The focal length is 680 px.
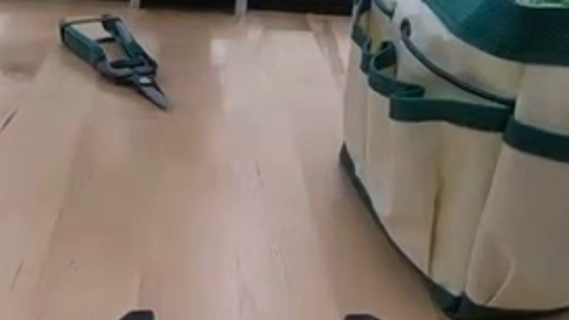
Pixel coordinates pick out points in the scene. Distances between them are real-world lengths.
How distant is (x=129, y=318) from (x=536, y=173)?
0.21 m

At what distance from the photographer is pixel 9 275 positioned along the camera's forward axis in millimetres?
301

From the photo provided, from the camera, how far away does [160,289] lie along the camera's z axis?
0.31 m

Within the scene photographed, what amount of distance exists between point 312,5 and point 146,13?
17.6 cm

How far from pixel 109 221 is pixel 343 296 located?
0.425 ft

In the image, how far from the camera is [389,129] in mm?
317

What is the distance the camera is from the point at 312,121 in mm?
496

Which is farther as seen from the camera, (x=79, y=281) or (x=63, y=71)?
(x=63, y=71)

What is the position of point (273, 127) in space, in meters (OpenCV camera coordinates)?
(-0.010, -0.022, 0.478)

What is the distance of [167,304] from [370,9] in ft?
0.59

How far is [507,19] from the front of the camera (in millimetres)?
257

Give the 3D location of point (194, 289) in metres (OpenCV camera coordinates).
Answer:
(-0.043, 0.061, 0.312)

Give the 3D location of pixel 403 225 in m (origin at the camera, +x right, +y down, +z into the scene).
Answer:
(0.055, 0.031, 0.323)

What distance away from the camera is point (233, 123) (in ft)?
1.57

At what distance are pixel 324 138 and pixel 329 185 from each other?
0.213ft

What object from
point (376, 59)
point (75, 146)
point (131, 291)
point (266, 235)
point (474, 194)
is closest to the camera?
point (474, 194)

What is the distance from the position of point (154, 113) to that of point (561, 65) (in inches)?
11.41

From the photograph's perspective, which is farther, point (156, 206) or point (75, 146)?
point (75, 146)

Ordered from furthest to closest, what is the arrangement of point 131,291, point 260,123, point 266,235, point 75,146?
point 260,123 > point 75,146 > point 266,235 > point 131,291

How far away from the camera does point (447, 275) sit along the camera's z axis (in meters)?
0.31

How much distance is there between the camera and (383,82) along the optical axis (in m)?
0.32

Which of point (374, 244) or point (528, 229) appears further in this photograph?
point (374, 244)

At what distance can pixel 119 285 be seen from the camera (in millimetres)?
307
